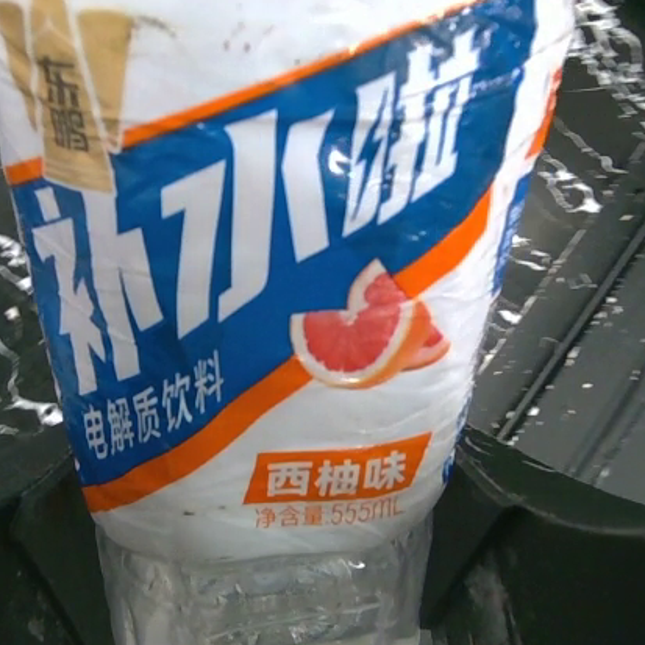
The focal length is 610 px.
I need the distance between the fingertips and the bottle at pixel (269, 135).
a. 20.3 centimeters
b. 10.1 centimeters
b
